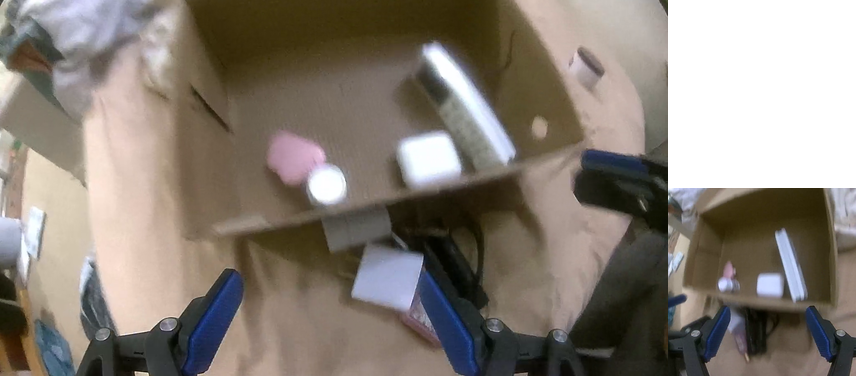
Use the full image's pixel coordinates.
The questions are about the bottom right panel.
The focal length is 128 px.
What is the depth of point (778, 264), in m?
0.252
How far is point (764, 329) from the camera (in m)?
0.222
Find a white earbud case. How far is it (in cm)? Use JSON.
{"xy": [770, 285], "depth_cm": 23.6}
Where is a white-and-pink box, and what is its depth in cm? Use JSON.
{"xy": [737, 328], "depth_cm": 22.5}
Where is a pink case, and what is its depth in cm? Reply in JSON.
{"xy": [729, 270], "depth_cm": 27.8}
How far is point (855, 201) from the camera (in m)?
0.212
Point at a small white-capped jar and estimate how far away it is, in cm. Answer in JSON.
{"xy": [728, 285], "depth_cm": 24.6}
